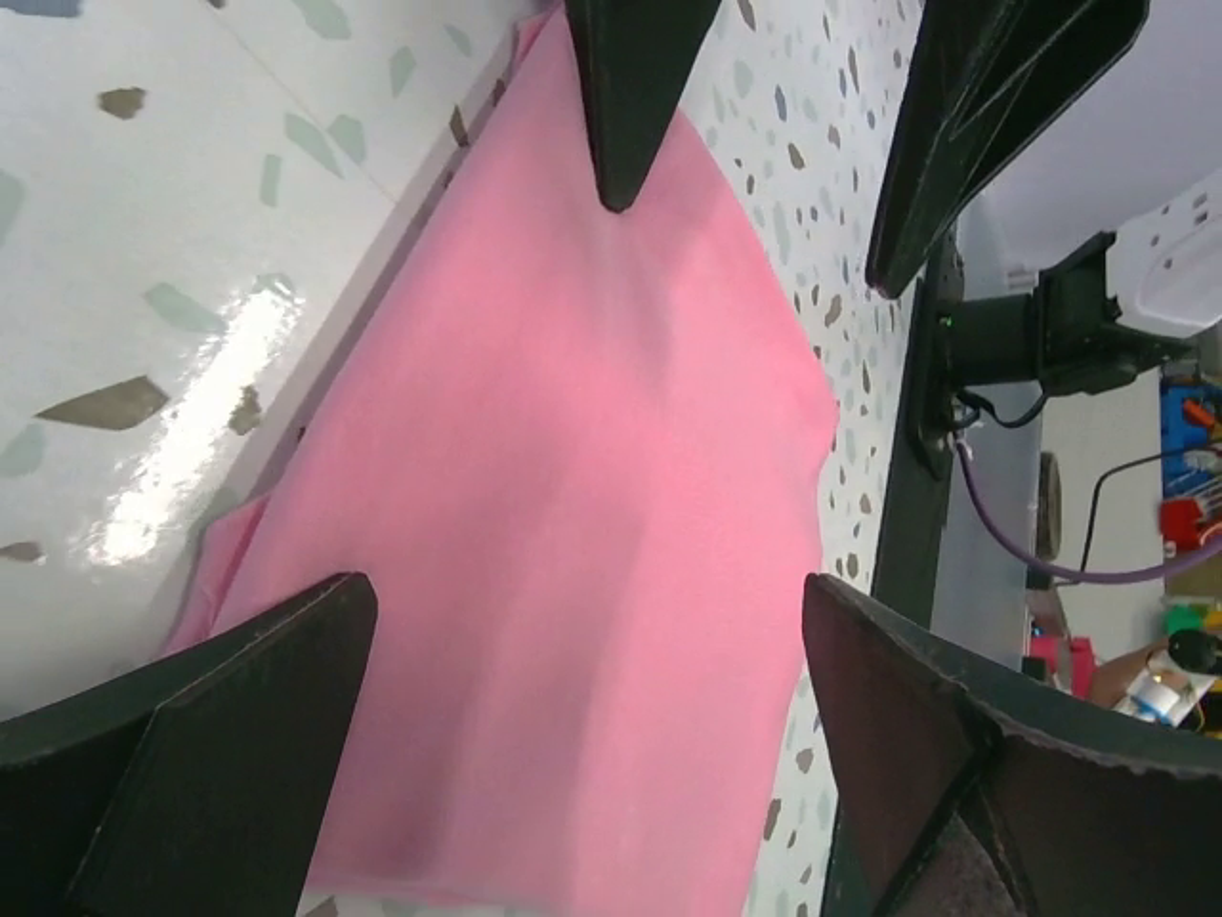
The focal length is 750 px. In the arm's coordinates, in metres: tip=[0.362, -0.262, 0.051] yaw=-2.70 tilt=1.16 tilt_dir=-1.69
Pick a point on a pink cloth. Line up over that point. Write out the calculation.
Pink cloth: at (566, 444)
Spot straight below the gripper: (482, 577)
Gap right in the image ≈ 0.028 m
Gap up in the image ≈ 0.031 m
Image right, in the arm's axes = (cos(yaw), sin(yaw)) = (cos(-2.70), sin(-2.70)) = (-0.904, -0.427)
Image up, in the arm's axes = (-sin(yaw), cos(yaw)) = (0.427, -0.904)
Move = gap right × image right + gap up × image up = 0.028 × (-0.904, -0.427) + 0.031 × (0.427, -0.904) = (-0.012, -0.040) m
Goal = tip + move = (0.362, -0.262) + (-0.012, -0.040) = (0.350, -0.302) m
Distance to move = √((-0.012)² + (-0.040)²) = 0.042 m
Lined up to begin with (within 0.02 m)? 0.042 ≥ 0.02, so no
